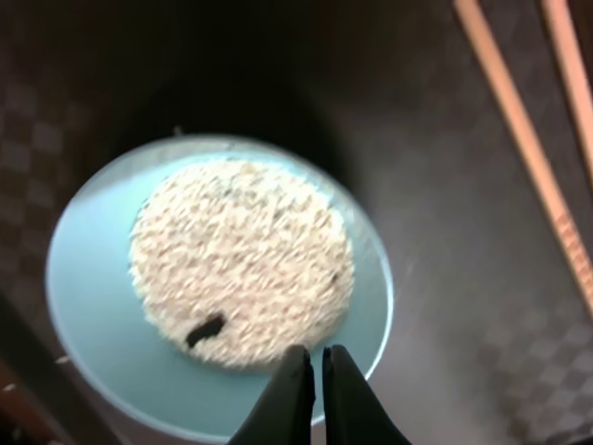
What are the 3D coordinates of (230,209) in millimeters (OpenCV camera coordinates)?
(-28, -5, 172)

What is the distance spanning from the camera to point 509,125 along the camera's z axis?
0.159 meters

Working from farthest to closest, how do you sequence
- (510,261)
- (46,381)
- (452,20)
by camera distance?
(46,381) > (510,261) > (452,20)

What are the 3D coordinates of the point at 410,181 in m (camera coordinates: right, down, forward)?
(0.049, -0.018, 0.169)

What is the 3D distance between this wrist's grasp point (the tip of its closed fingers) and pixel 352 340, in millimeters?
87

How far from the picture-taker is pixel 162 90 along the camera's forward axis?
16.3 cm

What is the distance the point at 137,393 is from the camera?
0.579 ft

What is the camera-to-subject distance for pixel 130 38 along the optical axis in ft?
0.516

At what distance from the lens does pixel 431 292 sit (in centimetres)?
18.5

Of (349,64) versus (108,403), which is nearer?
(349,64)

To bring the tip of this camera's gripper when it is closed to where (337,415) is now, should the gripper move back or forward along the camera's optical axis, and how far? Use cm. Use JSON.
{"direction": "back", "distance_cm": 3.1}

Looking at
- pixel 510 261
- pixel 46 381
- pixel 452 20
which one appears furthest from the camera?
pixel 46 381

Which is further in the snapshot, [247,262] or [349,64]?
[247,262]

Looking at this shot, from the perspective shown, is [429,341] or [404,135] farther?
[429,341]

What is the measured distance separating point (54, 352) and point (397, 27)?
0.221 metres

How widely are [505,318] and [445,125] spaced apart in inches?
3.87

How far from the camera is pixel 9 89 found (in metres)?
0.166

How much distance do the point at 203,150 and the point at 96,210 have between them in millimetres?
48

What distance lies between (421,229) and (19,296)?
19.2cm

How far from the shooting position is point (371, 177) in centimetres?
16.9

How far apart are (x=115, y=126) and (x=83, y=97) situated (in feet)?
0.053

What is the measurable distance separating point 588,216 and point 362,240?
0.336ft

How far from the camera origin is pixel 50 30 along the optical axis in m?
0.158

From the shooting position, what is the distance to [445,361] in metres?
0.197

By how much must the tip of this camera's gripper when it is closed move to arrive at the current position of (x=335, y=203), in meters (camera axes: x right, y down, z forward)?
(0.012, -0.042, 0.073)

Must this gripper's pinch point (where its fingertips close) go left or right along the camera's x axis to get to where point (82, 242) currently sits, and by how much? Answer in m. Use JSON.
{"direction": "left", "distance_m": 0.088}

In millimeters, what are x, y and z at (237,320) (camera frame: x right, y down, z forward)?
(-27, 46, 189)
